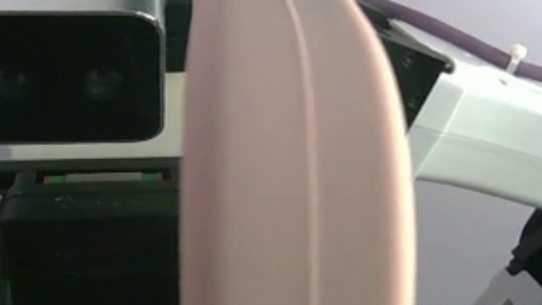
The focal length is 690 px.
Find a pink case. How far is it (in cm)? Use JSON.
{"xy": [295, 166], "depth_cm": 6.0}
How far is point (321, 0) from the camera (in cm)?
7.4
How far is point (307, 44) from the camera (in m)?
0.069
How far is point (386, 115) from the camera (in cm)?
6.4
